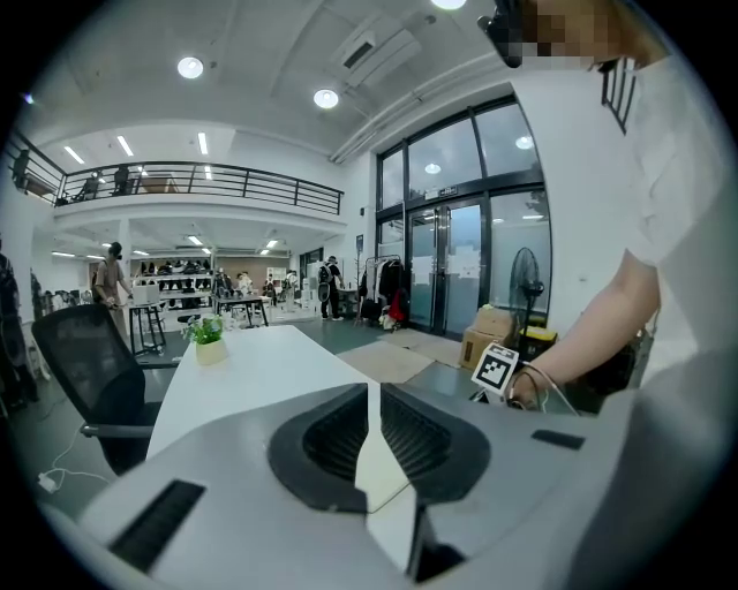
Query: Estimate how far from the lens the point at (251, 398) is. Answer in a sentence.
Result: Along the camera's viewing axis, the point at (251, 398) is 0.38 m out.
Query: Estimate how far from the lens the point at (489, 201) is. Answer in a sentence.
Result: Along the camera's viewing axis, the point at (489, 201) is 2.31 m out.
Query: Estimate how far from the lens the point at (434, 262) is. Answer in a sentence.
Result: Along the camera's viewing axis, the point at (434, 262) is 3.21 m out.
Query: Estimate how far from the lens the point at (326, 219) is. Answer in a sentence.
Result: Along the camera's viewing axis, the point at (326, 219) is 4.52 m out.
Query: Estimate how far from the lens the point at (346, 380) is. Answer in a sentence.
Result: Along the camera's viewing axis, the point at (346, 380) is 0.53 m out.
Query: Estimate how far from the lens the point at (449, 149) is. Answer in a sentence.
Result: Along the camera's viewing axis, the point at (449, 149) is 2.68 m out.
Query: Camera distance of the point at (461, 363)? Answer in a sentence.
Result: Seen from the camera, the point at (461, 363) lies at a depth of 2.08 m.
